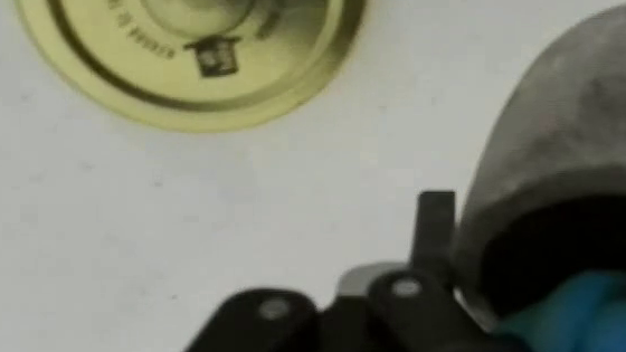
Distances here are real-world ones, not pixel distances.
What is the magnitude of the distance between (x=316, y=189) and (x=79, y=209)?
0.054 metres

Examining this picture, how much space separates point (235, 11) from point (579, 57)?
2.89 inches

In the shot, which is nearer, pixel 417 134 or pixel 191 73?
pixel 191 73

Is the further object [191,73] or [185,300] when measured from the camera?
[185,300]

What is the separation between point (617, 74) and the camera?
4.55 inches

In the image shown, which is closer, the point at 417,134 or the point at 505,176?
the point at 505,176

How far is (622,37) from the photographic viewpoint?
123 mm

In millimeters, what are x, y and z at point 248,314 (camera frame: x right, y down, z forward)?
(-8, 19, 116)

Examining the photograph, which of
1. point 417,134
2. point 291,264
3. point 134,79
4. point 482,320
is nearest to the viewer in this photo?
point 482,320

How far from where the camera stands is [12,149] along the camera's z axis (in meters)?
0.191

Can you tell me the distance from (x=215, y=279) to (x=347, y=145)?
0.170ft

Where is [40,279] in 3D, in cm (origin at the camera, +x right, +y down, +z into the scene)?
(-6.4, 2.5, 21.4)

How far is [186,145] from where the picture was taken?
19.3 centimetres

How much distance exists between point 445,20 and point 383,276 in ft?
0.243

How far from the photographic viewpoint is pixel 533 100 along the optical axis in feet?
0.411

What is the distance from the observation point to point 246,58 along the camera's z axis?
0.174 m

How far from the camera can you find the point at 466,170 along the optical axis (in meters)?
0.204

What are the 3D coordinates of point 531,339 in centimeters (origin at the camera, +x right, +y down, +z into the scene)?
(2.7, 2.1, 10.0)

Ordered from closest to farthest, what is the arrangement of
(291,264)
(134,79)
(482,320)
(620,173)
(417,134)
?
(620,173), (482,320), (134,79), (417,134), (291,264)

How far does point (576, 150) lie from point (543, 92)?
2.0 cm

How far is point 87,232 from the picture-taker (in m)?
0.206

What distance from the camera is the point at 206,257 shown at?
0.214 m

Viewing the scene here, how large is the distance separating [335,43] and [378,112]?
24 mm
